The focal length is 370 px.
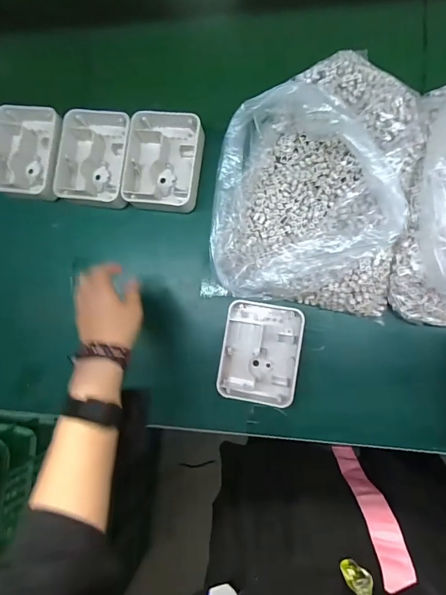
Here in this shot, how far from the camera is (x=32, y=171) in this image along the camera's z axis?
1.819 ft

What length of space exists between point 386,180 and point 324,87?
0.537 feet

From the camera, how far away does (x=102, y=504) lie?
341 millimetres

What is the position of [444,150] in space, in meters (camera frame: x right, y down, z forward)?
(0.244, -0.162, 0.403)

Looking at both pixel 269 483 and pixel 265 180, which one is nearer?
pixel 269 483

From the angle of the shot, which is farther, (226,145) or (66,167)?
(66,167)

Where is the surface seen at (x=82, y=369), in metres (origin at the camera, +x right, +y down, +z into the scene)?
(-0.141, 0.073, 0.368)

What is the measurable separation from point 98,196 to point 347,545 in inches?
20.18

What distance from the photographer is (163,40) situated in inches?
31.24

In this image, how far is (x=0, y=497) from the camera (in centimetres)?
49.9

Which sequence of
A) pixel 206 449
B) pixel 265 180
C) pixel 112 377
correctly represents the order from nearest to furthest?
pixel 112 377, pixel 265 180, pixel 206 449

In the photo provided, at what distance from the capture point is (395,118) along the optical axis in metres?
0.433

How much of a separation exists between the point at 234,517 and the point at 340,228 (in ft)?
1.212

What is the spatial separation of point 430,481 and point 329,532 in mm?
272

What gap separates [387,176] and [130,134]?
33.5 cm

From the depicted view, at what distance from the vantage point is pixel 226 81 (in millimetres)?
889

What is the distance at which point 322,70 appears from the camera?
1.512ft

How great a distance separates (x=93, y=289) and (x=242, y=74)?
0.739 m

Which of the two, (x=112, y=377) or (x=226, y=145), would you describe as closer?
(x=112, y=377)

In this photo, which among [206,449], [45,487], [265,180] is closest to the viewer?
[45,487]

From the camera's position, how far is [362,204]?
457mm

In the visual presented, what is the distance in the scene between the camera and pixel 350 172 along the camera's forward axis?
46.3 centimetres

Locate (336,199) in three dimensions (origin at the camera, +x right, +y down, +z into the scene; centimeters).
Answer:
(14.7, -12.6, 47.3)
